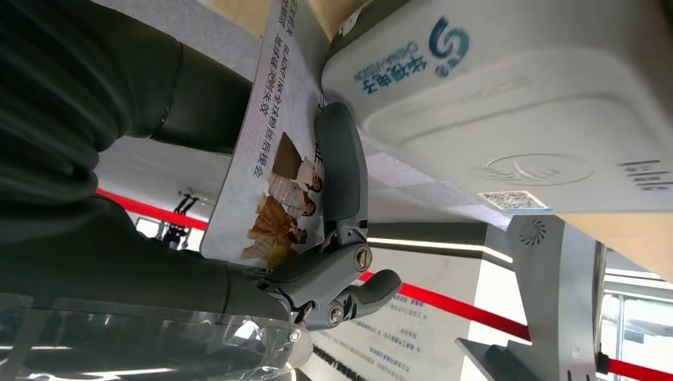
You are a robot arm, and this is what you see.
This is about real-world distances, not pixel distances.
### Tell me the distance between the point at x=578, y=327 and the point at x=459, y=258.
2.09 meters

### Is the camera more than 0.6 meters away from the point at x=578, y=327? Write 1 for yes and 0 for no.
1

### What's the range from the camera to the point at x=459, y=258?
3.07 meters

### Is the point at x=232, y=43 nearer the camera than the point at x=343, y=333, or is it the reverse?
The point at x=232, y=43

